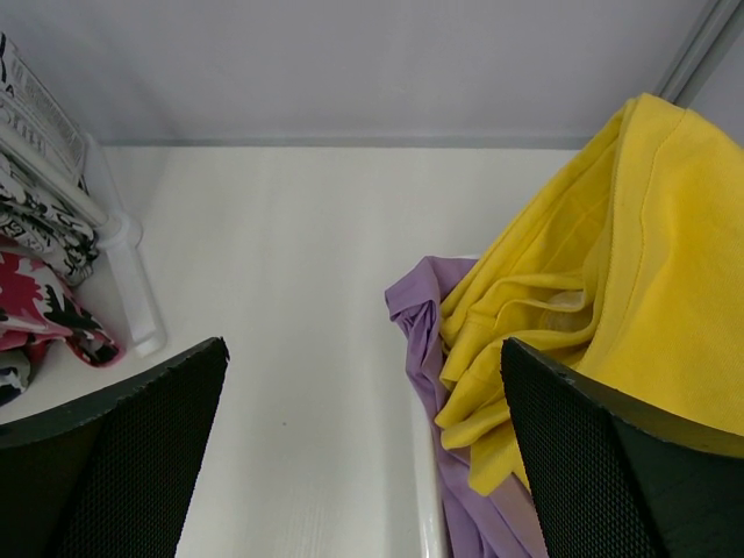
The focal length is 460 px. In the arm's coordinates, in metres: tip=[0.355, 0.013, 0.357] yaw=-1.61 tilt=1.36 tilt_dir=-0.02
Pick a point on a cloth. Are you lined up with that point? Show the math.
Cloth: at (494, 526)
Spot straight below the gripper: (394, 462)
Gap right in the picture ≈ 0.069 m
Gap up in the picture ≈ -0.055 m
Picture right, in the arm's axes = (cos(yaw), sin(yaw)) = (cos(-1.61), sin(-1.61)) = (-0.039, -0.999)
Picture up, in the arm's axes = (-sin(yaw), cos(yaw)) = (0.999, -0.039)
Move = gap right × picture right + gap up × picture up = 0.069 × (-0.039, -0.999) + (-0.055) × (0.999, -0.039) = (-0.058, -0.067) m
Target = tip + move = (0.355, 0.013) + (-0.058, -0.067) = (0.297, -0.054) m
Length of the move = √((-0.058)² + (-0.067)²) = 0.089 m
Lined up (within 0.02 m)? 0.089 ≥ 0.02, so no
